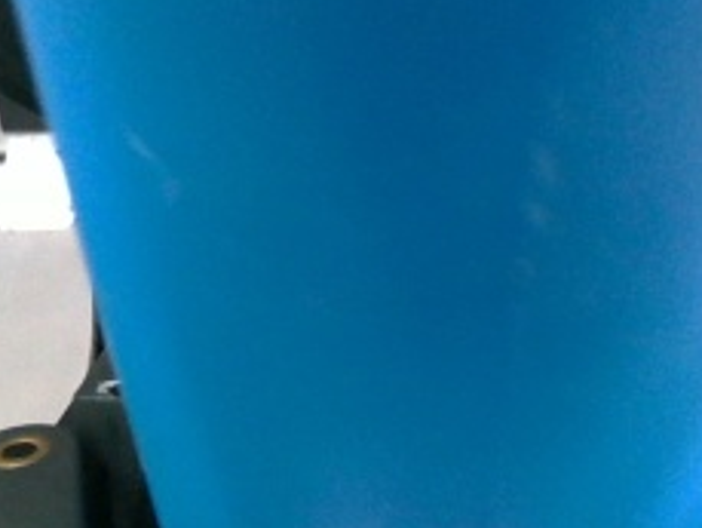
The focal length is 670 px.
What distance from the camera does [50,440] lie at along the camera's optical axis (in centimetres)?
7.5

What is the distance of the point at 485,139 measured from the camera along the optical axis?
3.7 centimetres

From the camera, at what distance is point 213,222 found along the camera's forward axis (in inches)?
1.62

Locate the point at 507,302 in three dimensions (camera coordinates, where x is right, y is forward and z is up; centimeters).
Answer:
(1.0, 4.2, -0.2)

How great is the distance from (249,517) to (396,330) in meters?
0.02

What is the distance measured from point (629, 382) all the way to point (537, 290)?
0.01m

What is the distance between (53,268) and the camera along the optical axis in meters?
1.50

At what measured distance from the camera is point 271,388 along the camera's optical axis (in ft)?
0.16

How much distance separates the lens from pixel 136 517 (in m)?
0.07

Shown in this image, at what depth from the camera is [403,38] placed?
3.5 cm

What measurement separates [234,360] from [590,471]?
2.8cm

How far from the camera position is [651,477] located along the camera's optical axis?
0.175 feet

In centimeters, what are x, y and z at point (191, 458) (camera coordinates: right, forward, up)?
(-1.3, 5.3, -1.6)

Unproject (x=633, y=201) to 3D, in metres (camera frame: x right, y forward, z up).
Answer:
(0.016, 0.040, 0.004)

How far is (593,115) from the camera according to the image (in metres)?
0.04

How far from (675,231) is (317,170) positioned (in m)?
0.02
